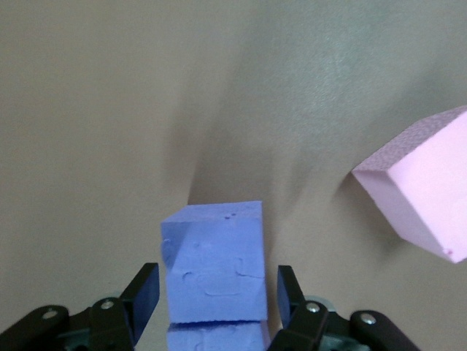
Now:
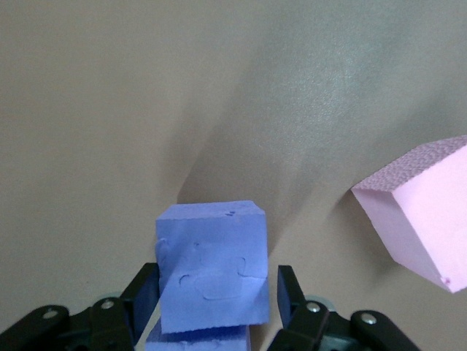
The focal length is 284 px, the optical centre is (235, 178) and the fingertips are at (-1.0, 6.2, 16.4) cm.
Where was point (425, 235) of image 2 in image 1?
[423, 209]
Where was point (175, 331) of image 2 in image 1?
[181, 322]
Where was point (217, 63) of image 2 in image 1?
[209, 62]
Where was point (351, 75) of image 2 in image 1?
[341, 59]
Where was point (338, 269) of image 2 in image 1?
[345, 250]
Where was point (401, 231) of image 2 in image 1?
[401, 208]
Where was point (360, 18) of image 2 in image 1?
[346, 1]
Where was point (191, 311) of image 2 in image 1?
[195, 305]
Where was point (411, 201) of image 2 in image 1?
[407, 178]
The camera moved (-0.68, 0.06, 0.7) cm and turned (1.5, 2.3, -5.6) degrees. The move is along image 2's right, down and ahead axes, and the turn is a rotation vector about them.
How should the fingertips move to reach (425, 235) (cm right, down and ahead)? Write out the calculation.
Match in image 1: (423, 209)
Lens distortion: small
Corrected for the turn = (423, 209) rotated by (-1.5, -2.3, 5.6) degrees = (404, 233)
Disparity in x = 404 - 425 = -21 px
Pixels from centre = 404 - 235 = 169 px
Depth = (focal length * move right - pixels from centre * move ahead) / disparity = (284 * (-0.68) - 169 * 0.7) / (-21) = (-193.12 - 118.3) / (-21) = -311.42 / (-21) = 14.8 cm
Right of the camera = (x - centre x) * depth / focal length = (425 - 235) * 14.8 / 284 = 9.9 cm
Down from the camera = (y - centre y) * depth / focal length = (235 - 178) * 14.8 / 284 = 3.0 cm
From the fingertips = (right, down, depth) - fingertips = (9.9, 3.0, 14.8) - (-1.0, 6.2, 16.4) = (10.9, -3.2, -1.6) cm
Between the fingers? no
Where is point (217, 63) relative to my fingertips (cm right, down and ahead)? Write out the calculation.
Match in image 1: (209, 62)
Lens distortion: small
Corrected for the turn = (209, 62) rotated by (-1.5, -2.3, 5.6) degrees = (209, 68)
Disparity in x = 209 - 217 = -8 px, too small to triangulate
Estimated depth ≈ 21.1 cm
Right of the camera = (x - centre x) * depth / focal length = (217 - 235) * 21.1 / 284 = -1.3 cm
Down from the camera = (y - centre y) * depth / focal length = (63 - 178) * 21.1 / 284 = -8.5 cm
From the fingertips = (right, down, depth) - fingertips = (-1.3, -8.5, 21.1) - (-1.0, 6.2, 16.4) = (-0.3, -14.7, 4.7) cm
Between the fingers? no
